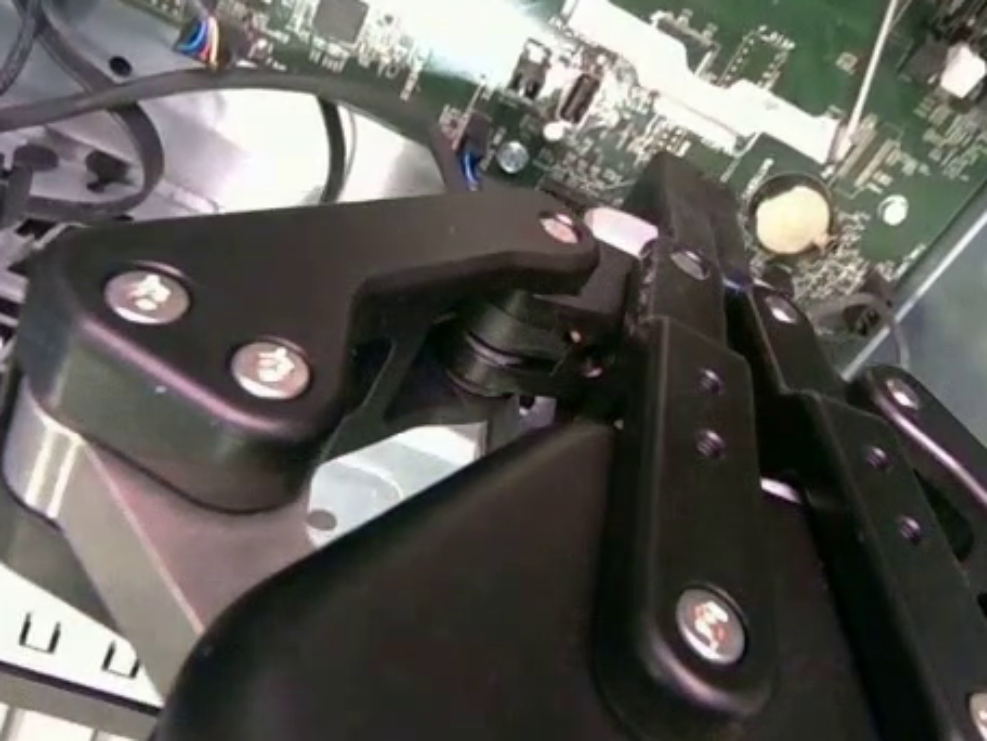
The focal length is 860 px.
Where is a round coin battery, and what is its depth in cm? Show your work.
Location: (793, 211)
Edge pixels: (790, 174), (790, 254)
Span in pixels = 254 - 174 = 80 px
Actual span ≈ 2.2 cm
Depth = focal length * actual span / span in pixels = 860 * 2.2 / 80 = 23.7 cm
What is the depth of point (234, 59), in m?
0.209
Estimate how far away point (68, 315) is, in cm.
6.7
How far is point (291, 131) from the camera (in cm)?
23.5
